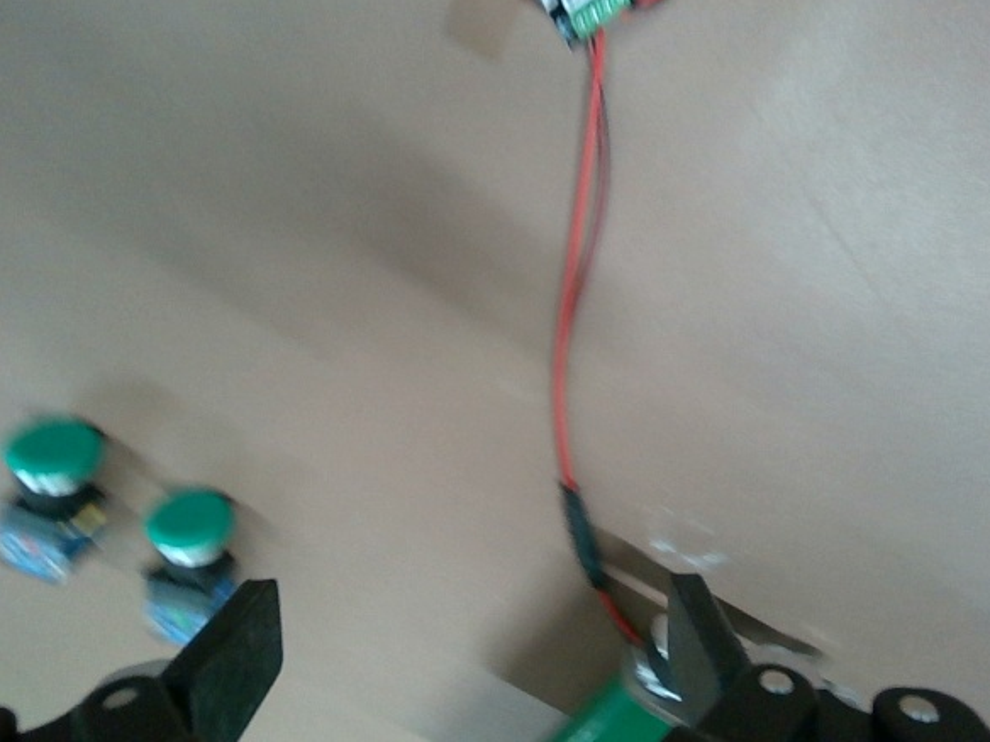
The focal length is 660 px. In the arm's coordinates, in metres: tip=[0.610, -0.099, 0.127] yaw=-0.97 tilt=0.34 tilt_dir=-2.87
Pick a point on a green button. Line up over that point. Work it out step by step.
Green button: at (51, 449)
Going straight down, the gripper lands at: (529, 363)
Error right in the image ≈ -0.226 m
Error up in the image ≈ -0.043 m
Image right, in the arm's axes = (cos(yaw), sin(yaw)) = (cos(-0.97), sin(-0.97)) = (0.565, -0.825)
Image up, in the arm's axes = (-sin(yaw), cos(yaw)) = (0.825, 0.565)
Move = error right · image right + error up · image up = -0.226 · (0.565, -0.825) + (-0.043) · (0.825, 0.565) = (-0.163, 0.162) m
Target = tip + move = (0.610, -0.099) + (-0.163, 0.162) = (0.447, 0.063) m
Length of the move = √((-0.163)² + 0.162²) = 0.230 m
Lined up to begin with (within 0.02 m)? 0.230 ≥ 0.02, so no
